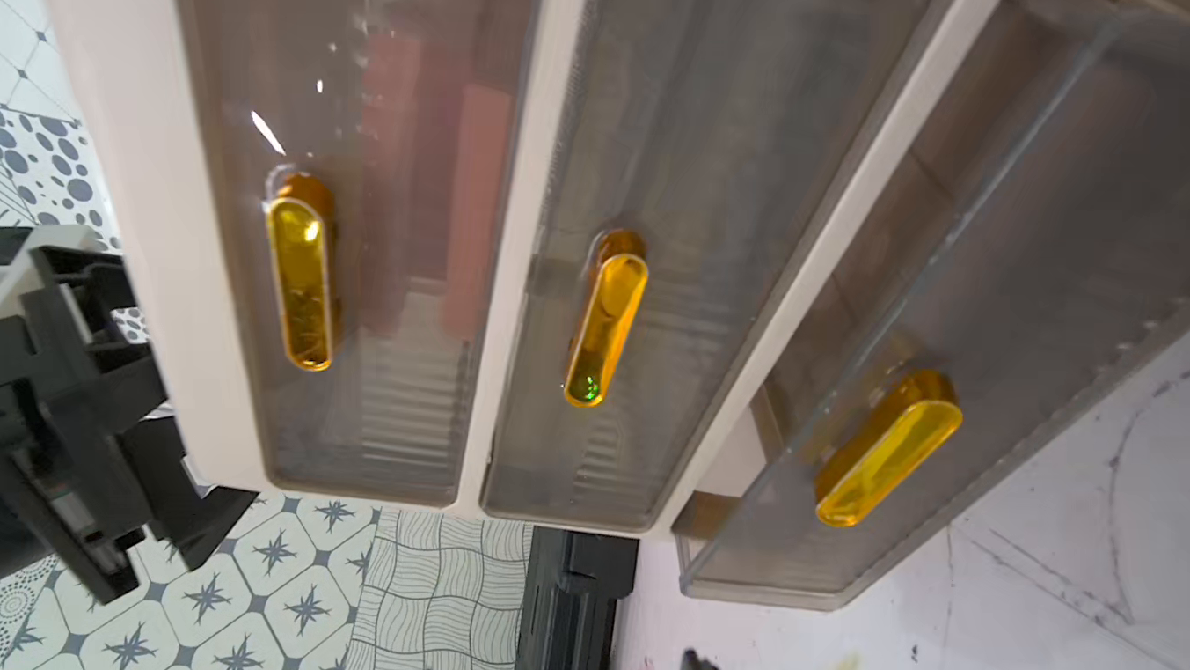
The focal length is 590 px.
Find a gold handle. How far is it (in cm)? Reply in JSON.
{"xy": [914, 422], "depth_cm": 13.7}
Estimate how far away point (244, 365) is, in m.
0.160
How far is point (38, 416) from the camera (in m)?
0.174
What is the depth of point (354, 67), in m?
0.114
